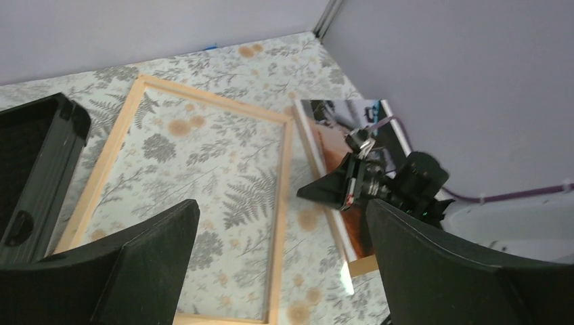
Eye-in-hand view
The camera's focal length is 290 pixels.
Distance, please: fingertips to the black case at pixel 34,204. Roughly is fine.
28 cm

